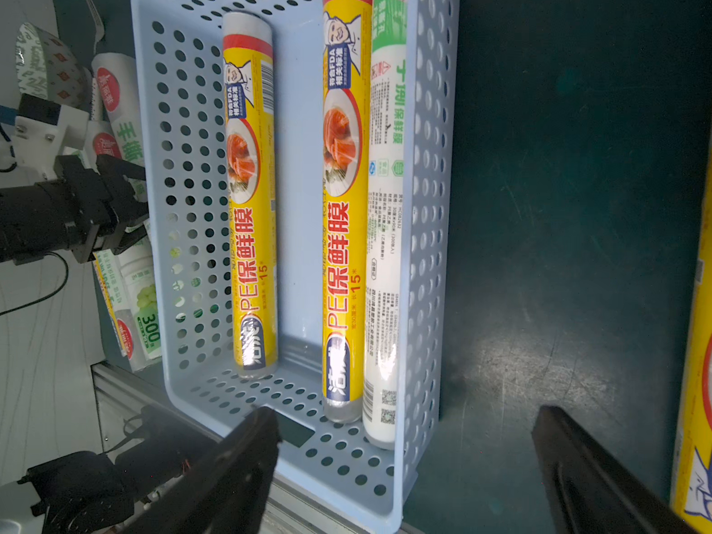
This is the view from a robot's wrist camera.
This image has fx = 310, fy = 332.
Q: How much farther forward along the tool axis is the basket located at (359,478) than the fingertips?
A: 6.0 centimetres
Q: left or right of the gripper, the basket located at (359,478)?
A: left
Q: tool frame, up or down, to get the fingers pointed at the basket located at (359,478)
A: down
